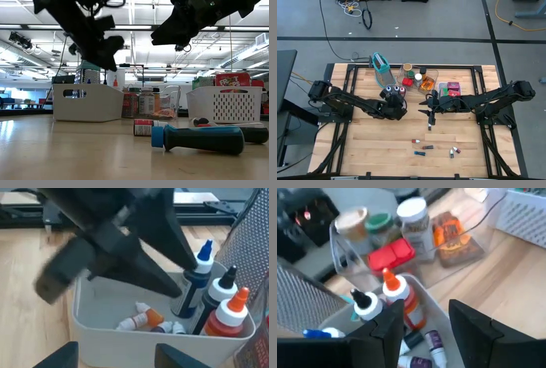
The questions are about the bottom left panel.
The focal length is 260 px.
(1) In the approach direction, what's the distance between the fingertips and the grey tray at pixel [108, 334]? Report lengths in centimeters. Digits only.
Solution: 13.7
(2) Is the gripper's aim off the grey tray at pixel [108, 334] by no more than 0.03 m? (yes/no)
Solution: No.
